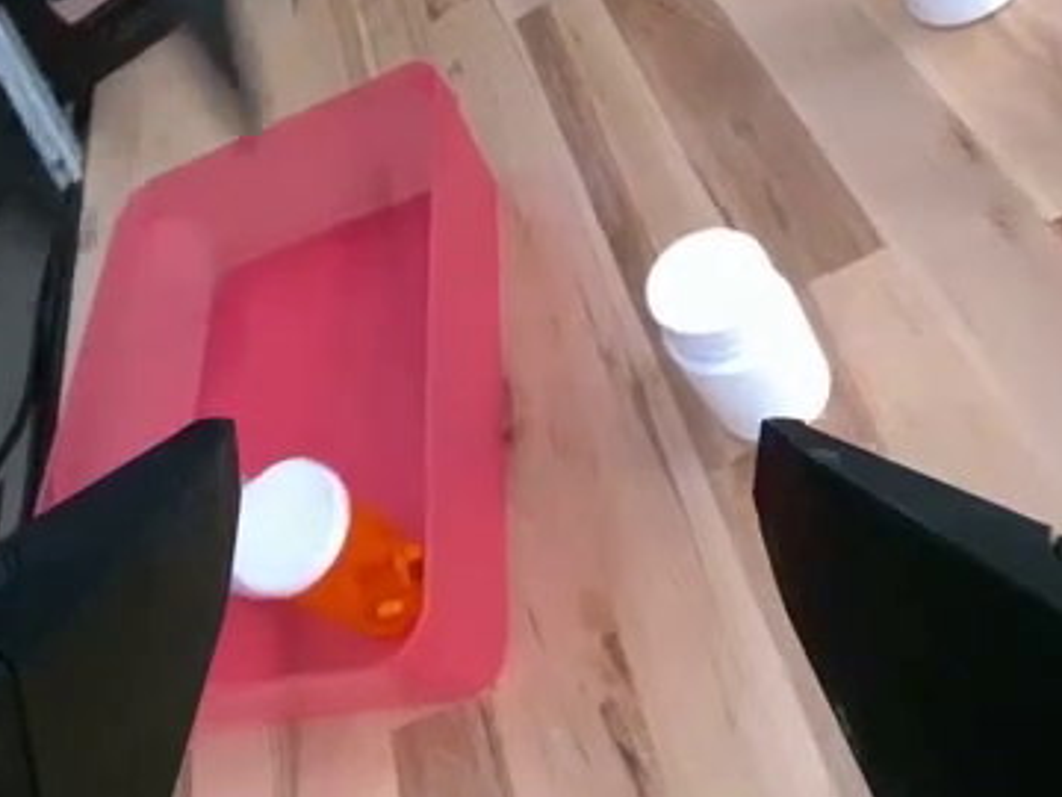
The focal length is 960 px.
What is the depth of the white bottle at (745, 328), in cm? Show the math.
Physical size ~ 3.9 cm
Edge pixels: (681, 361), (799, 302)
Size in the image = sqrt((799 - 681)**2 + (361 - 302)**2) = 132 px
Depth = focal length * physical size / size in the image = 960 * 3.9 / 132 = 28.4 cm
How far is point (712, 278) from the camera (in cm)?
27.3
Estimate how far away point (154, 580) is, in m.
0.079
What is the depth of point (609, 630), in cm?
30.7
